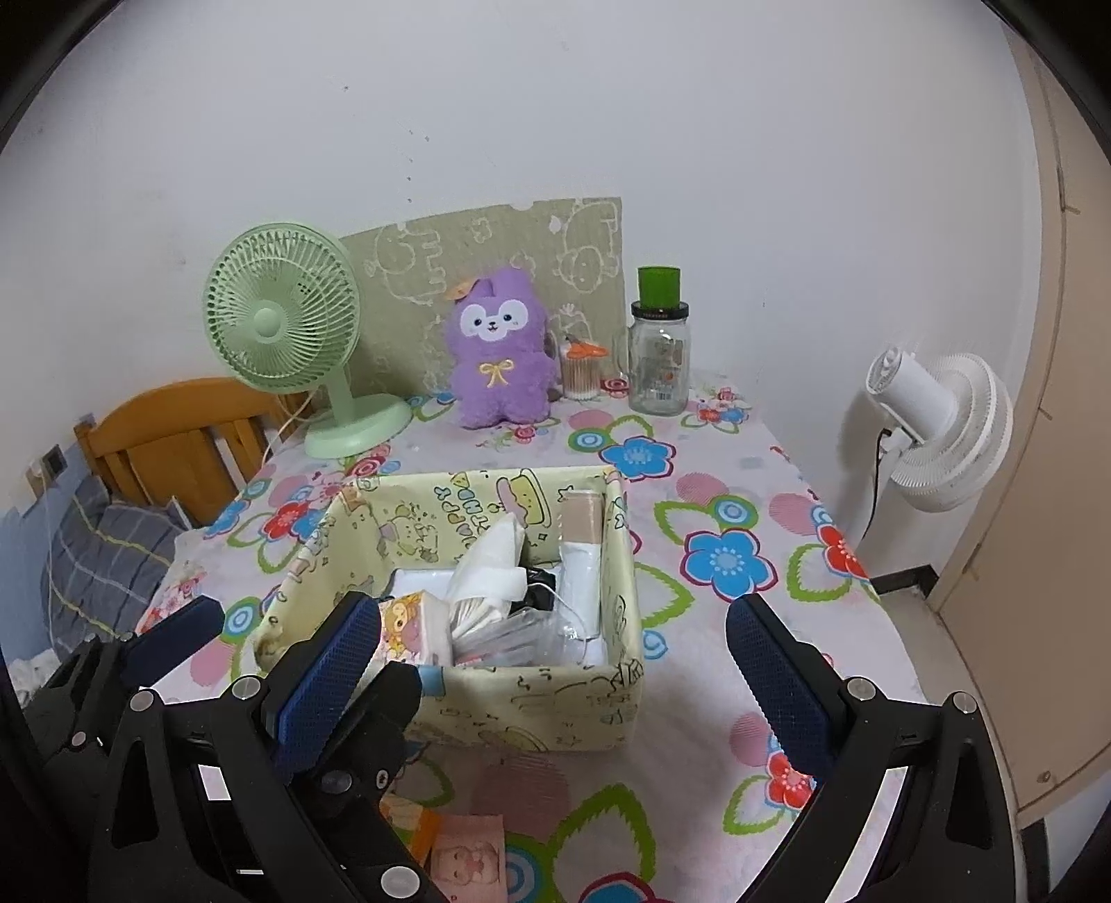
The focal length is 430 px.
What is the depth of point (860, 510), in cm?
63.0
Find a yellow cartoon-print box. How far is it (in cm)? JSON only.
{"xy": [383, 525], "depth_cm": 30.3}
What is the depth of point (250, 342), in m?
0.383
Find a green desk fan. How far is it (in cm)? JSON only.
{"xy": [279, 290], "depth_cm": 36.2}
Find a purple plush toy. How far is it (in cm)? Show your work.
Location: (503, 374)
Endpoints: (452, 352), (544, 342)
Span in the image = √((544 - 452)² + (352 - 342)²) = 93 px
Actual span ≈ 12.1 cm
Depth = focal length × actual span / span in the image = 430 × 12.1 / 93 = 55.9 cm
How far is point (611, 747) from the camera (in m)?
0.200
